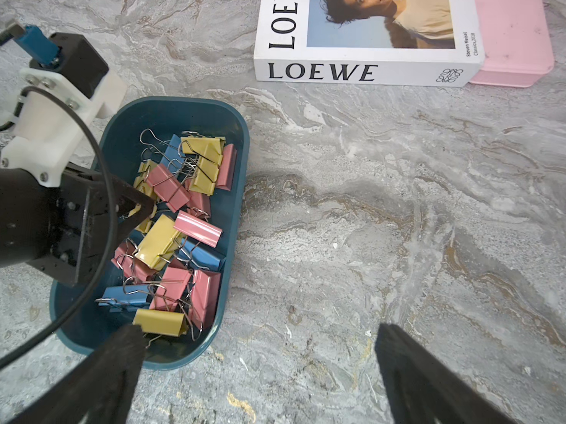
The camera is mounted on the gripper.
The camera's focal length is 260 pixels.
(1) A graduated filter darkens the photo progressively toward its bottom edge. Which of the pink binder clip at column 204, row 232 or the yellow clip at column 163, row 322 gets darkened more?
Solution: The yellow clip
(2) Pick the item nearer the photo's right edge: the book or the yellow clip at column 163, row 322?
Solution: The book
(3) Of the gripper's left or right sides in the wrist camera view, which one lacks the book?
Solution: Left
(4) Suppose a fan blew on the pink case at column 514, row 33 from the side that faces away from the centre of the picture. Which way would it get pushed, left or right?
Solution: Left
